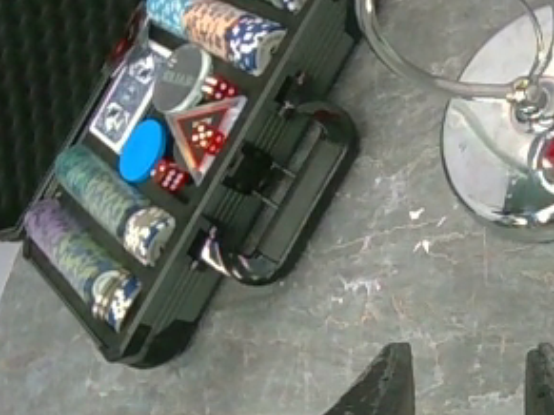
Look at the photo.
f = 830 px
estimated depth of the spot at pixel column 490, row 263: 18 inches.
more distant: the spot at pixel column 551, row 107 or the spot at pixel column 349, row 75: The spot at pixel column 349, row 75.
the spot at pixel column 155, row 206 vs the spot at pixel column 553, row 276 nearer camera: The spot at pixel column 553, row 276.
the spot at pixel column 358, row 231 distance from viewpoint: 22 inches.
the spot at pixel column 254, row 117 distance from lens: 23 inches.
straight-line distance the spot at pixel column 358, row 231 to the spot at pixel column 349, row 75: 5 inches.
